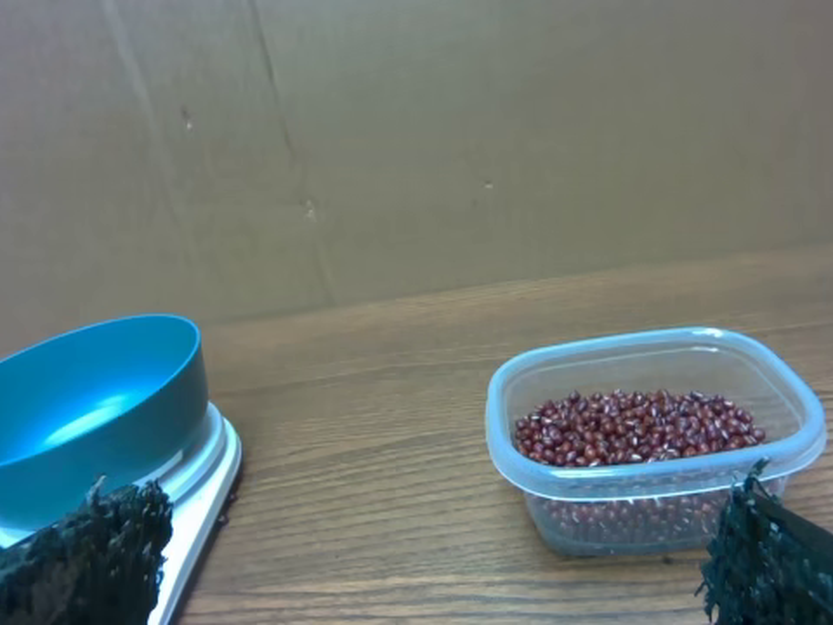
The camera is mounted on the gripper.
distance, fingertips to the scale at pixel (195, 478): 12.2 in
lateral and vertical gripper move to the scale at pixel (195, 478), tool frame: 6.2 in to the left, 6.7 in down
